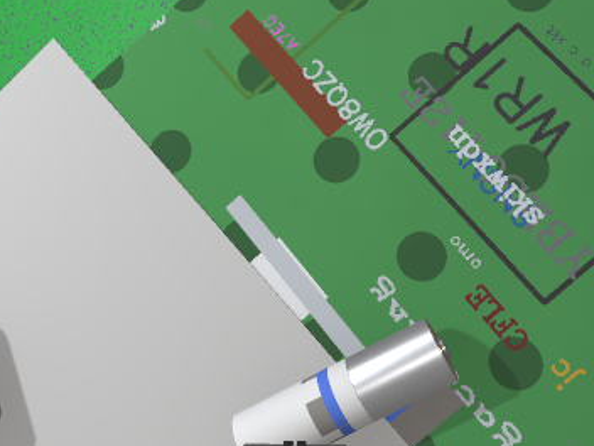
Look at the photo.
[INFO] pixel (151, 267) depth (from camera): 0.250m
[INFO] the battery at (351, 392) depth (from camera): 0.210m
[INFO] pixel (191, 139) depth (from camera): 0.252m
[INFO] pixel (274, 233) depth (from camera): 0.242m
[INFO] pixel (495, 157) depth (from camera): 0.228m
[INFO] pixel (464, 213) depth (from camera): 0.228m
